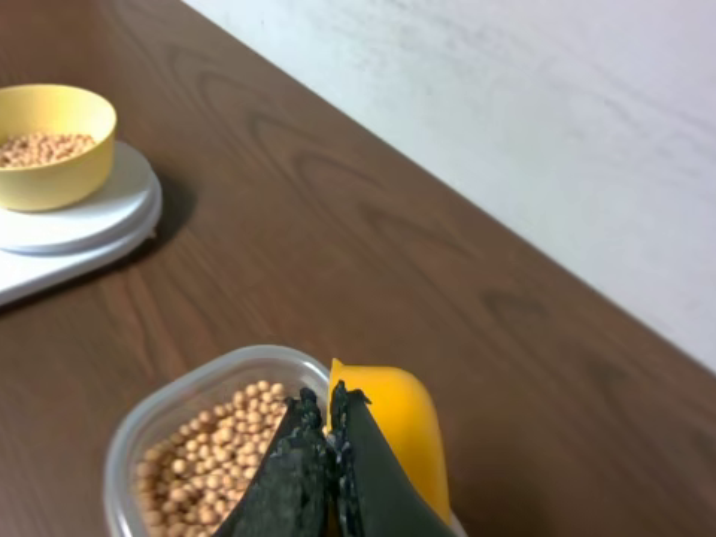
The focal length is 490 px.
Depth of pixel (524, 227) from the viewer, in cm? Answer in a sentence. Pixel (524, 227) is at a depth of 47.5 centimeters.
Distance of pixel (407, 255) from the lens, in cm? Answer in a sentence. Measured from the camera, pixel (407, 255) is 43.2 centimeters away.
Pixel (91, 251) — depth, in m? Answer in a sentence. Relative to the camera, pixel (91, 251) sits at a depth of 0.332 meters.
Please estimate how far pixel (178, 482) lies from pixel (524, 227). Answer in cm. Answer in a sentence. The straight-line distance between pixel (178, 482) and pixel (524, 227) is 37.8 centimeters.
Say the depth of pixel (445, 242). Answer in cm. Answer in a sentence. Seen from the camera, pixel (445, 242) lies at a depth of 45.5 centimeters.
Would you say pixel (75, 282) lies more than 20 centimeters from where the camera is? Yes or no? Yes
